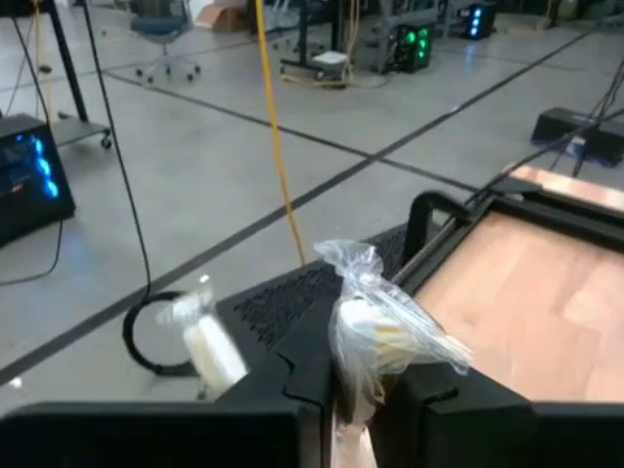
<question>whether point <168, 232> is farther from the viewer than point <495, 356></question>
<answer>Yes</answer>
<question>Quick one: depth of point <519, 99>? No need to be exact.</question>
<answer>About 12 ft from the camera.</answer>
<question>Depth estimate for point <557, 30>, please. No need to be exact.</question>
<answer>Point <557, 30> sits about 20 ft away.</answer>
